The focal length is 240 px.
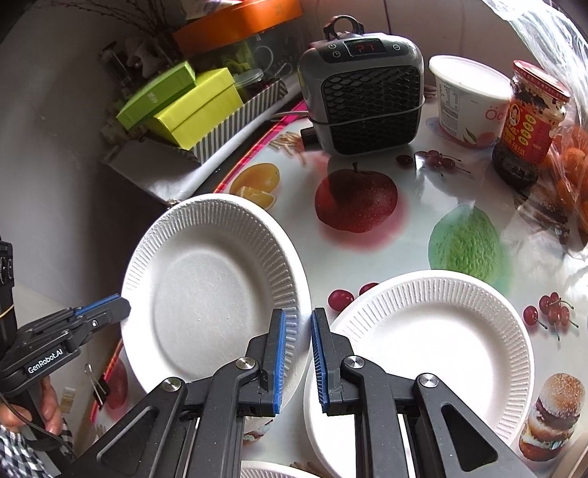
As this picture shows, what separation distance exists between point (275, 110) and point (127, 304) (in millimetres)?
411

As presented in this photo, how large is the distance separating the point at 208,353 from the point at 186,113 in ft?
1.191

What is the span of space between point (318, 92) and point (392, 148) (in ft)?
0.359

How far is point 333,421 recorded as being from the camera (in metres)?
0.129

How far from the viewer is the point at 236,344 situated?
0.139 m

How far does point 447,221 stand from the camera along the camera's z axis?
190 millimetres

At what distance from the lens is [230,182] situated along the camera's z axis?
0.303m

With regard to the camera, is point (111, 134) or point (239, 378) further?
point (111, 134)

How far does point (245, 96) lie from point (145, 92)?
7.41 inches

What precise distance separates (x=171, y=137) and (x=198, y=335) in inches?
13.64

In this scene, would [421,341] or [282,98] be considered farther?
[282,98]

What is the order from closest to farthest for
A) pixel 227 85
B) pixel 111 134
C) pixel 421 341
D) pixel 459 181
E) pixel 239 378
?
pixel 239 378
pixel 421 341
pixel 459 181
pixel 227 85
pixel 111 134

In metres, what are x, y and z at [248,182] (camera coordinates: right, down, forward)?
(-0.056, -0.069, 0.288)

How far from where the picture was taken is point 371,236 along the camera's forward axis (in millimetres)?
206

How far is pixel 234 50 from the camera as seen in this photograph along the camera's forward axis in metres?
0.378

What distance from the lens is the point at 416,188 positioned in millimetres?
217

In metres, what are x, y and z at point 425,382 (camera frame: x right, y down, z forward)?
(0.043, 0.046, 0.060)

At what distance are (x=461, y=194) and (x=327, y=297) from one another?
0.559 feet

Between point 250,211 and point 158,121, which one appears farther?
point 158,121

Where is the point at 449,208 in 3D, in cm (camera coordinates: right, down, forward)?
(14.8, -3.2, 19.5)

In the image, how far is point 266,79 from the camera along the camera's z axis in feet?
1.312

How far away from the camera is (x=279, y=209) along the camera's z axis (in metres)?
0.252

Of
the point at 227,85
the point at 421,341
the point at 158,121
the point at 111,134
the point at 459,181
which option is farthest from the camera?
the point at 111,134
